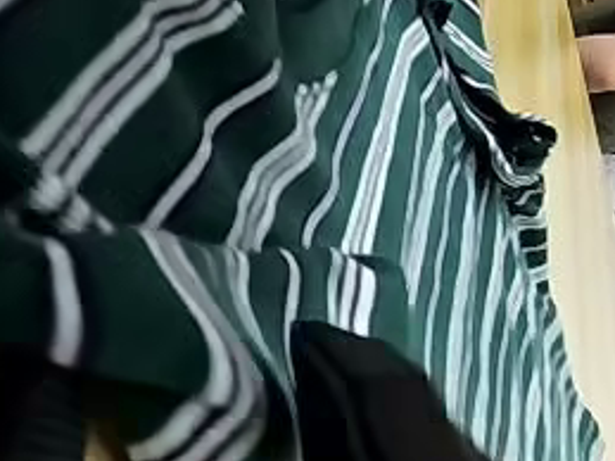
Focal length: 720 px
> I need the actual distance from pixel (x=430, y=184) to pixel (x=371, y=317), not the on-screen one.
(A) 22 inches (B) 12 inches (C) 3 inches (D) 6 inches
C
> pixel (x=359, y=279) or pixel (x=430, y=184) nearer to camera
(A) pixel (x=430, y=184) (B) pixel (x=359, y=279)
B
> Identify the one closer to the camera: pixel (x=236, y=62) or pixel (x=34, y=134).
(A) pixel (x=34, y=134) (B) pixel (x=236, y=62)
A
